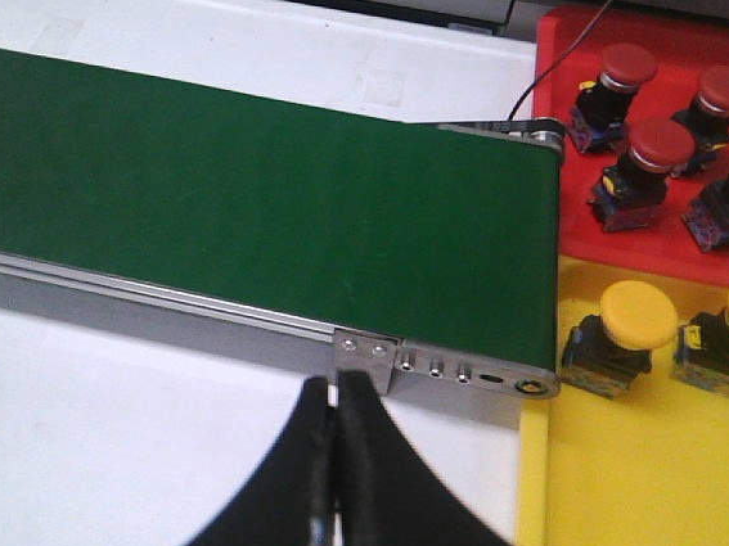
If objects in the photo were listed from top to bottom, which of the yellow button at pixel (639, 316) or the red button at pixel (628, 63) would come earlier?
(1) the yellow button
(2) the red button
(2)
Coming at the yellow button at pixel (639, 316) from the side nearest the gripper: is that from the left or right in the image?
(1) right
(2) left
(2)
